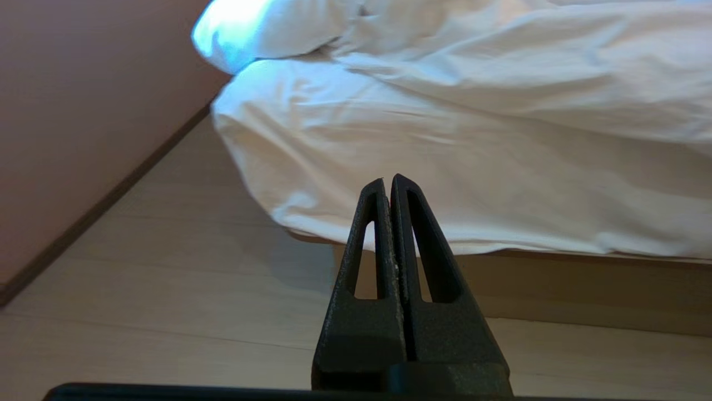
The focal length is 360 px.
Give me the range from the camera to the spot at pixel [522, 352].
78.1 centimeters
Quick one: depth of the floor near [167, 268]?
99.6 centimeters
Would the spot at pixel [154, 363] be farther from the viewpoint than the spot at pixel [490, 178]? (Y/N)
Y
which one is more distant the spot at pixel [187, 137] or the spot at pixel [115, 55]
the spot at pixel [187, 137]
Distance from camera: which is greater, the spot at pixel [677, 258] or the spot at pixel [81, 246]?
the spot at pixel [81, 246]
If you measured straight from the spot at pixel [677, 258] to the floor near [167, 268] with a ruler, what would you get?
112.4 centimeters
